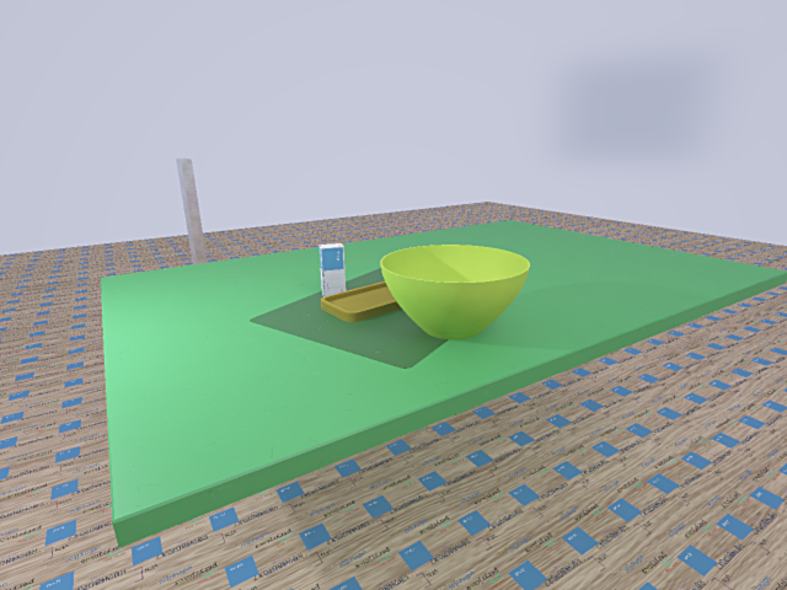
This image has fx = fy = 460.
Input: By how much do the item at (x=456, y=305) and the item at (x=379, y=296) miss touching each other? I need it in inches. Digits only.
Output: 1.9
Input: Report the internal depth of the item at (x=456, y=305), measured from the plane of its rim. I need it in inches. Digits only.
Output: 4.3
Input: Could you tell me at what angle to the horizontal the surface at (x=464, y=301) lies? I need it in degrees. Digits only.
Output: 68
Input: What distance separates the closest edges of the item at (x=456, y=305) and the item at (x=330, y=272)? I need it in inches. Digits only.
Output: 5.5
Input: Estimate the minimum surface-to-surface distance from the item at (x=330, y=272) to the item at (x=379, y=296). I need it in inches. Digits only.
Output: 0.6
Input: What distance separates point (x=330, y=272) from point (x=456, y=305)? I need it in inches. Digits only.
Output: 13.2
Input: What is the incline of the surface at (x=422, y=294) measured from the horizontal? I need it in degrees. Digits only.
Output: 72
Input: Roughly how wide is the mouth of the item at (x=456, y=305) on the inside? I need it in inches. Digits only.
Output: 8.8
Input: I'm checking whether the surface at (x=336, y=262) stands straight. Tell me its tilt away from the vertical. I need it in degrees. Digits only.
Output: 0
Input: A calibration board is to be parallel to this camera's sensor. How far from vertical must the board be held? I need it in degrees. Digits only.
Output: 19
